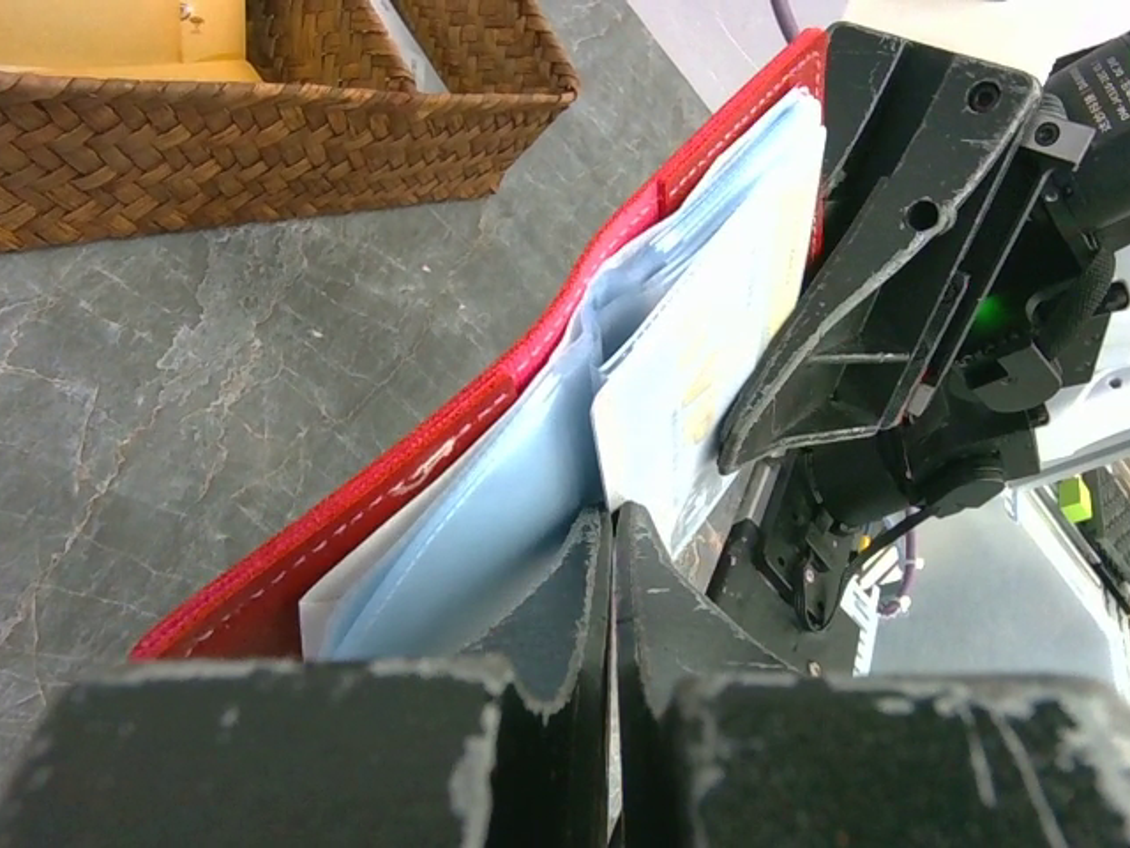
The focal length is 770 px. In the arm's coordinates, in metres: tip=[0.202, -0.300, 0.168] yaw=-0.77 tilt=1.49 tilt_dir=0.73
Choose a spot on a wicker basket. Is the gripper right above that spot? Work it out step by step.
Wicker basket: pixel (16, 159)
Spot straight below the gripper: (311, 686)
Gap right in the image ~ -0.128 m
Gap up in the image ~ 0.110 m
Image right, in the arm's axes = (cos(yaw), sin(yaw)) = (cos(-0.77), sin(-0.77)) = (0.718, -0.696)
Image up, in the arm's axes = (-sin(yaw), cos(yaw)) = (0.696, 0.718)
Move = gap right * image right + gap up * image up = -0.128 * (0.718, -0.696) + 0.110 * (0.696, 0.718) = (-0.015, 0.168) m
New position = tip + move = (0.202, -0.300) + (-0.015, 0.168) = (0.187, -0.132) m
Length of the move = sqrt((-0.015)**2 + 0.168**2) = 0.169 m
Lined up (within 0.02 m)? 0.169 >= 0.02, so no
